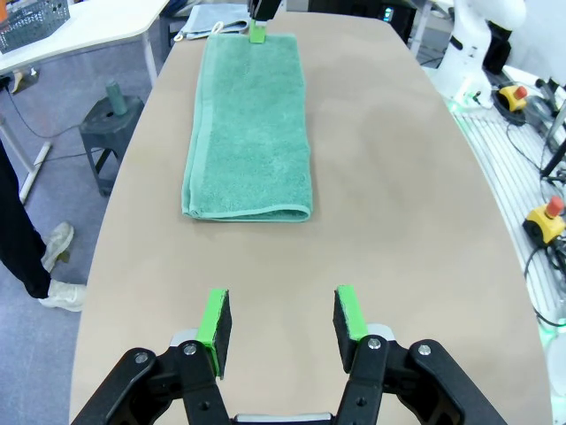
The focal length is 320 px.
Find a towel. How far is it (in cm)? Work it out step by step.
Position in the image: (249, 124)
Edges: (192, 127), (305, 127)
Apparent size = 305 - 192 = 113 px
Real size ~ 18.1 cm
Distance = focal length * real size / apparent size = 320 * 18.1 / 113 = 51.3 cm
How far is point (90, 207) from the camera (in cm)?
147.1
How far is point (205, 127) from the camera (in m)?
0.486
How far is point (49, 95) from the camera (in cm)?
206.1
